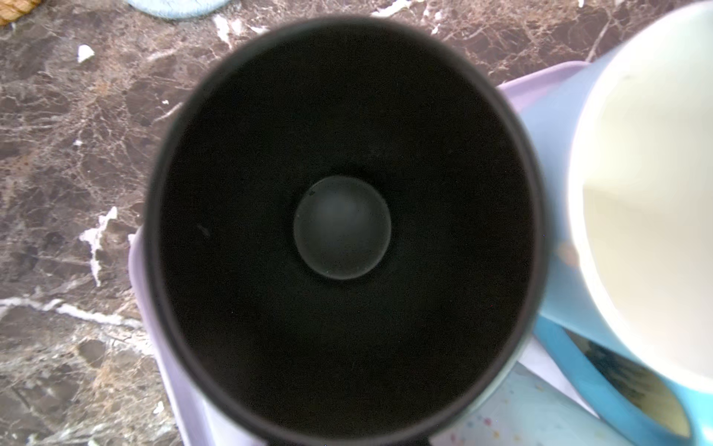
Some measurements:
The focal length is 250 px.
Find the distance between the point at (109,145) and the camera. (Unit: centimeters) about 15.3 centimeters
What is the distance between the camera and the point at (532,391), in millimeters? about 100 millimeters
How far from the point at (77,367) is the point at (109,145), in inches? about 5.1 inches
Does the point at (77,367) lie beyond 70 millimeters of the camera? yes
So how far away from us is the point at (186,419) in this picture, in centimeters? about 14.3 centimeters
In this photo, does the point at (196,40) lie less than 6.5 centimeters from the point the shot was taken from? no
